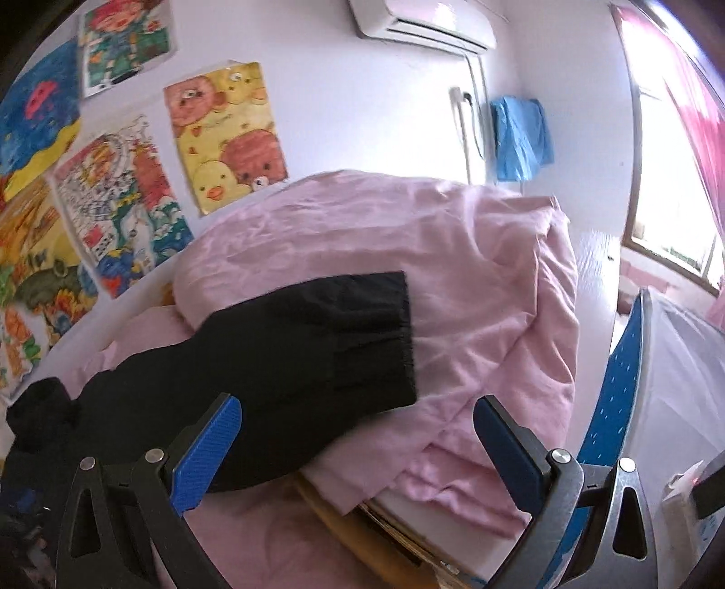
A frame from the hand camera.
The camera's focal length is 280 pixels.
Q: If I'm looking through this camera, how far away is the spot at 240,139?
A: approx. 552 mm
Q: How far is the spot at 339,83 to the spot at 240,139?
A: approx. 371 mm
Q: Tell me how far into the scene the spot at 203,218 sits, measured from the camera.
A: approx. 584 mm
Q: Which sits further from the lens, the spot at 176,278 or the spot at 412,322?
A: the spot at 176,278
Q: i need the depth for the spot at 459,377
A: approx. 141 mm
